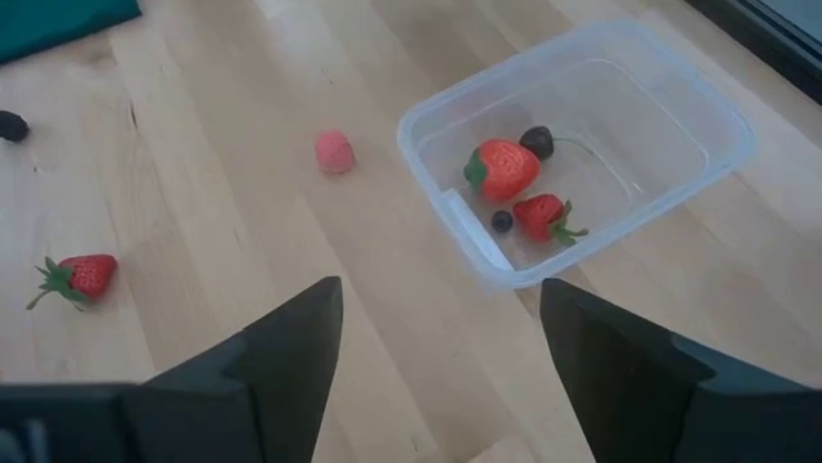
tool-frame planar fingertip move to the small dark berry at x=13, y=124 - 354 mm left and 17 mm up
the red strawberry at x=501, y=171 lateral offset from jaws - 51 mm right
